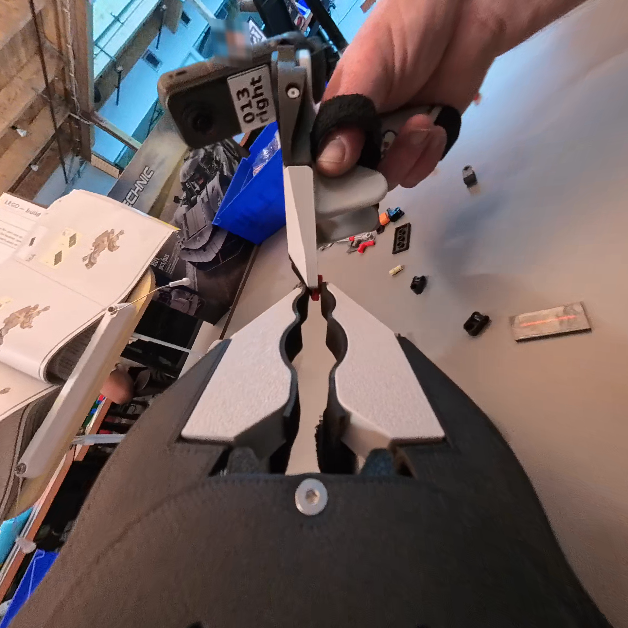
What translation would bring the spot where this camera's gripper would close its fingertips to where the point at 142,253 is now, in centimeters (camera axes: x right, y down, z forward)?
(-23.2, -6.7, 20.5)

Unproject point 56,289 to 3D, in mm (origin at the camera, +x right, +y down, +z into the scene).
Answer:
(-333, -31, 340)

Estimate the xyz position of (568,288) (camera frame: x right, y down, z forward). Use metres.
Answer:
(0.144, -0.014, 0.149)

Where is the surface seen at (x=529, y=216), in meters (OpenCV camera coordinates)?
(0.149, -0.068, 0.182)

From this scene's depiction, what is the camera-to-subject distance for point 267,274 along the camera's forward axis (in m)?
0.483

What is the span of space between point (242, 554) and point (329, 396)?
40 mm

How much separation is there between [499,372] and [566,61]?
26.0 cm

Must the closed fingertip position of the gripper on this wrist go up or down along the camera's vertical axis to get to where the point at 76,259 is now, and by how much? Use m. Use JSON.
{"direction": "up", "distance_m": 0.058}

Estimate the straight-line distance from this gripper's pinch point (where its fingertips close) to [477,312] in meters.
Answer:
0.111

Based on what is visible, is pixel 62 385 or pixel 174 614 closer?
pixel 174 614

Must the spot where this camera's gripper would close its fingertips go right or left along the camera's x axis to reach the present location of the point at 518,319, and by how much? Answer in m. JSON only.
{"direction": "right", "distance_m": 0.123}

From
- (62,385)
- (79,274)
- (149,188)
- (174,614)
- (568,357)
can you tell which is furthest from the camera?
(149,188)

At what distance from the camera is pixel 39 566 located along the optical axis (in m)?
0.402

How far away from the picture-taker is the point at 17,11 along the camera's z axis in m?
3.279

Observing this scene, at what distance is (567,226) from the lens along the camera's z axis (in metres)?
0.162

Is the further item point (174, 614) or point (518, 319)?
point (518, 319)

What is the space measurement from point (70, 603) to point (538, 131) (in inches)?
12.67

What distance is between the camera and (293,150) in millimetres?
138

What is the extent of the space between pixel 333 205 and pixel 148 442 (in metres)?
0.134

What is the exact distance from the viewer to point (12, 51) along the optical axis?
3.679 m

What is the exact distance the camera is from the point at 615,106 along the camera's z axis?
0.560 feet

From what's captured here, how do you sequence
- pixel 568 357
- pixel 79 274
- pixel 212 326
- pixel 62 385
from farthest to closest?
1. pixel 212 326
2. pixel 79 274
3. pixel 62 385
4. pixel 568 357

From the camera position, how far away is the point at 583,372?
130mm

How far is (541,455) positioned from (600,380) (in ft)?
0.148

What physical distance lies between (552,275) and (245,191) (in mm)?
428

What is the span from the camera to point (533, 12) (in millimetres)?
145

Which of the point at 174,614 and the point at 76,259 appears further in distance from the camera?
the point at 76,259
